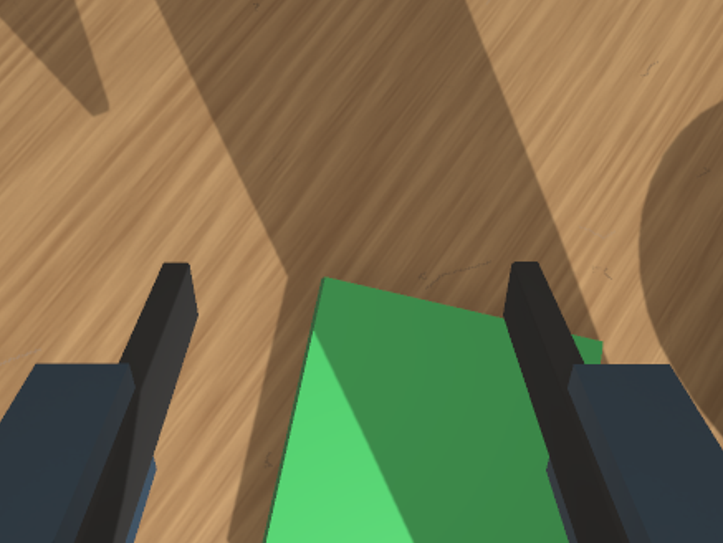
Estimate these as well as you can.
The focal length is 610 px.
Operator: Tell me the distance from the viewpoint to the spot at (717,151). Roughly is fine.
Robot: 0.22 m.
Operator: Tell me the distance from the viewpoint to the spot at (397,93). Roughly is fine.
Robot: 0.20 m.
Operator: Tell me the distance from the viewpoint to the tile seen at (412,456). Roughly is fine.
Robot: 0.18 m.
